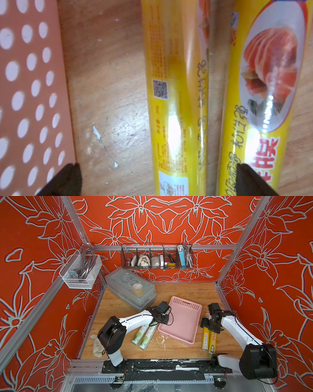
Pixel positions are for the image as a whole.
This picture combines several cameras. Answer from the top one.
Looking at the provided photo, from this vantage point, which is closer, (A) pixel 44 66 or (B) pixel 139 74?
(A) pixel 44 66

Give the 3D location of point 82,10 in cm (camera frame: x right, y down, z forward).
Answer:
(-5.2, -5.8, 13.2)

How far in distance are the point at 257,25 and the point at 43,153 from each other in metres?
0.148

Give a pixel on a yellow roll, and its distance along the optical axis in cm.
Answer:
(174, 48), 10.1 cm

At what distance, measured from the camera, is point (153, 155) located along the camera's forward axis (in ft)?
0.459

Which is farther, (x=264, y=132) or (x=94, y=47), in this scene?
(x=94, y=47)

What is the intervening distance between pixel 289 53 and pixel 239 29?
0.090 feet

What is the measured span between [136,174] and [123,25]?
12.2cm

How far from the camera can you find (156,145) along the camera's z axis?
0.434 feet

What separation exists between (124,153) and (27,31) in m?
0.115

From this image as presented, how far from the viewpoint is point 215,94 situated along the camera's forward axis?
151 millimetres

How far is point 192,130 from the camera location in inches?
4.71

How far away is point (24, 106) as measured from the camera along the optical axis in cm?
11.2

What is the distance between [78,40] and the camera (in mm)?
141

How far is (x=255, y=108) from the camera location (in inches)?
4.39

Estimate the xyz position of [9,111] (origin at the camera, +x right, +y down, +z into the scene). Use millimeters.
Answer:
(-74, 5, 102)

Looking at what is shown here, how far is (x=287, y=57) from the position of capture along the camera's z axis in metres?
0.097
